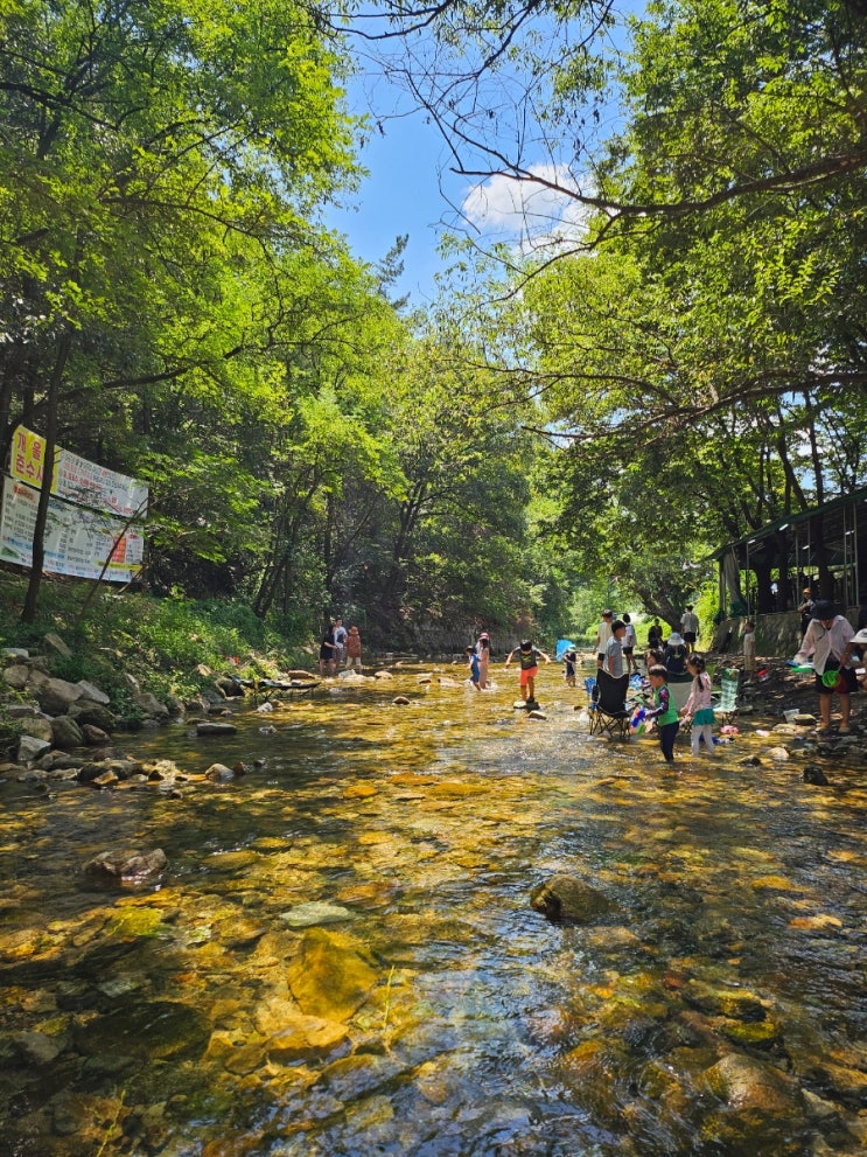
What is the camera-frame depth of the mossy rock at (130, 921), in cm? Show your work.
Edges: (106, 923), (162, 922)
Physical size parallel to the image plane ~ 35.5 cm
Size in pixels = sqrt((162 - 106)**2 + (923 - 922)**2) = 56 px
Focal length ~ 620 px
Depth = focal length * physical size / size in pixels = 620 * 35.5 / 56 = 393.0 cm
